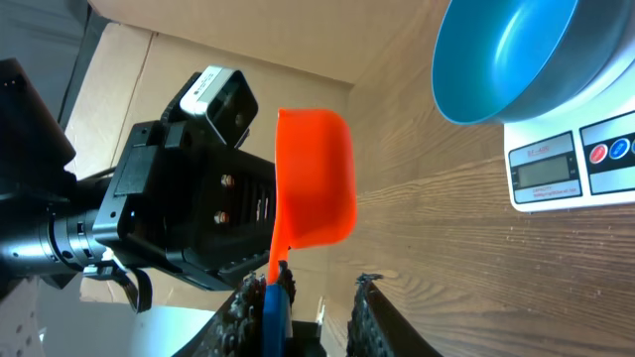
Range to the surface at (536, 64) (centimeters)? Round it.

31 centimeters

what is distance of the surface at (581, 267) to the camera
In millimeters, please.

266 millimeters

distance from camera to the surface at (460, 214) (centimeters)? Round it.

43 centimeters

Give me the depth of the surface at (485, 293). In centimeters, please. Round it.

36 centimeters

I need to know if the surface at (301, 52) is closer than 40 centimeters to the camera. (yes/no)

no

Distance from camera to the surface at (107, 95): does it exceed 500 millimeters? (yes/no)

yes

